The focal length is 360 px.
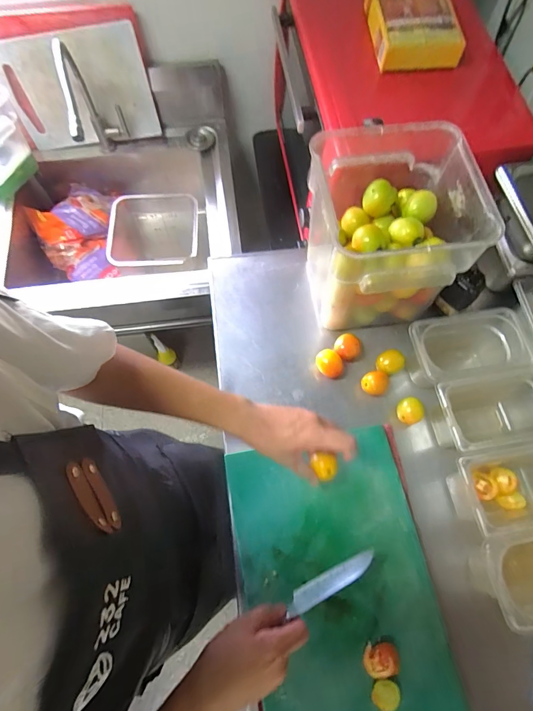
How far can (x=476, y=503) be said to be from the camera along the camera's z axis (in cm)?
47.0

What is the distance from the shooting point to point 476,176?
0.511 metres

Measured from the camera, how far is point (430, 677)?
0.429 metres

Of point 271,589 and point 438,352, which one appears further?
point 438,352

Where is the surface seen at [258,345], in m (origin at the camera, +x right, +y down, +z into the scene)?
(-0.014, -0.015, 0.655)

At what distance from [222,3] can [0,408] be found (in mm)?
1252

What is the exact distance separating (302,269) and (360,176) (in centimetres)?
18.1

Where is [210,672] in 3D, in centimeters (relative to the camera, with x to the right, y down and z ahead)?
(-5.8, 33.1, 34.9)

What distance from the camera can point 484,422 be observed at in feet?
1.962

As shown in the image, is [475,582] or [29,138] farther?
[29,138]

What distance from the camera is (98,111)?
38.60 inches

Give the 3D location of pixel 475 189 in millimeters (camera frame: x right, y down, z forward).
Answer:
(283, -221, 511)

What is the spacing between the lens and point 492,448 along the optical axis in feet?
1.581

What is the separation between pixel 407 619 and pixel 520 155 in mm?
754

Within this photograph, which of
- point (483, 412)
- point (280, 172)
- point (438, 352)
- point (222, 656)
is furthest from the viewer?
point (280, 172)

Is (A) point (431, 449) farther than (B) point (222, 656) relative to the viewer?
Yes

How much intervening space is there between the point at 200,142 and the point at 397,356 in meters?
0.848

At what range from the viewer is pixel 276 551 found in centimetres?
50.4

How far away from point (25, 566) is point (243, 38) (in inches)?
55.81

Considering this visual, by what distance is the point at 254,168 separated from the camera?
4.180 ft

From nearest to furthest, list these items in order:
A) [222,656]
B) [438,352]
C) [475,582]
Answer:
[222,656]
[475,582]
[438,352]

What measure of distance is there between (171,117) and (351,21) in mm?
522

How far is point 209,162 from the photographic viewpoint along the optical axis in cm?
111.7
